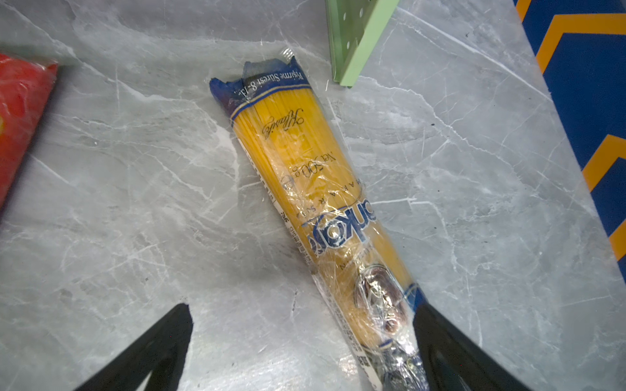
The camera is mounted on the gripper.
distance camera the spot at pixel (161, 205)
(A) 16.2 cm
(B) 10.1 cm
A
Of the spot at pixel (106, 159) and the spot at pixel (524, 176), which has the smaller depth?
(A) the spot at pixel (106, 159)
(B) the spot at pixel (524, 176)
A
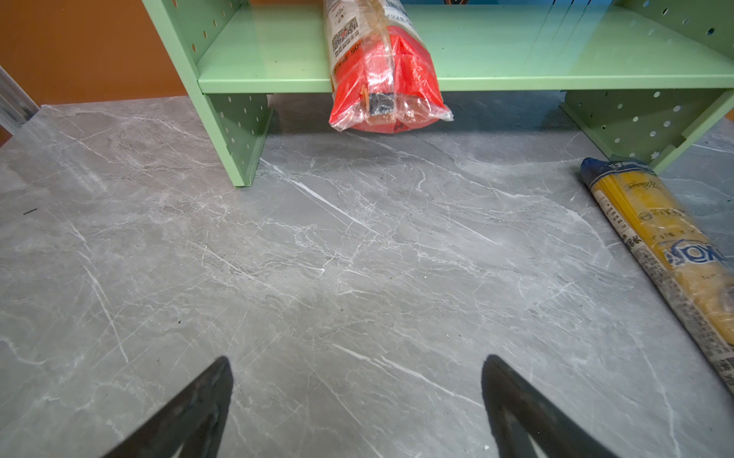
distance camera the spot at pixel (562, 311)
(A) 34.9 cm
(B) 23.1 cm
B
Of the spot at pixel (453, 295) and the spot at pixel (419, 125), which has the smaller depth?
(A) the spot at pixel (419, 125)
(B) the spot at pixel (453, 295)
A
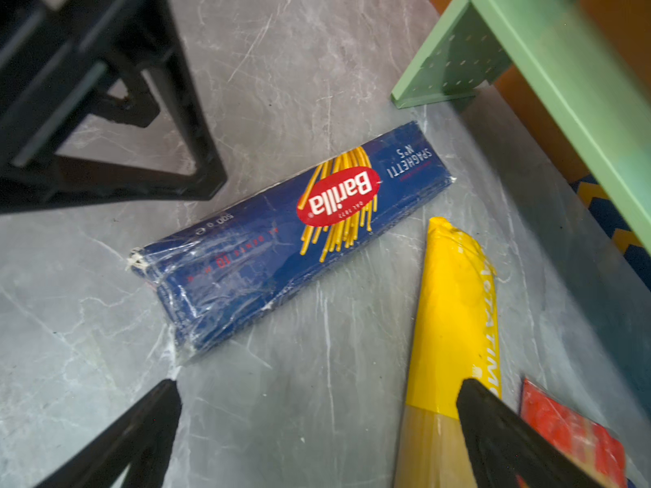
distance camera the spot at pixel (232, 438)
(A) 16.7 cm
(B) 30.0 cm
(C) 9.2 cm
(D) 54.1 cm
A
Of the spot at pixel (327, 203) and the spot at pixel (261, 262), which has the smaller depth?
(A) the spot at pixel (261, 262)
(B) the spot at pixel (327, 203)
A
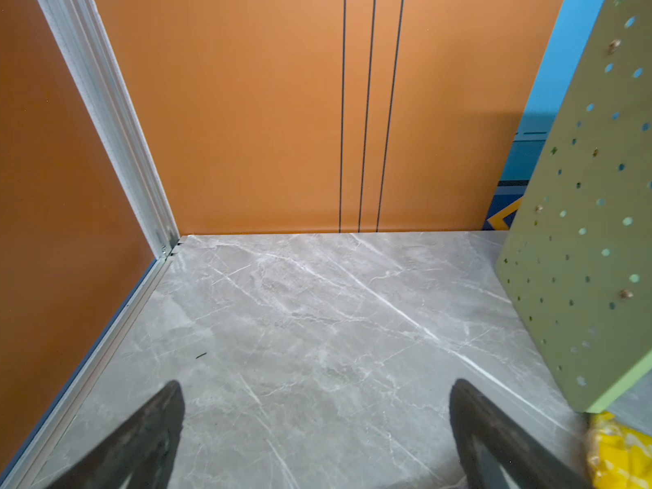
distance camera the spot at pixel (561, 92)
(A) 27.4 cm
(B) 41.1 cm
B
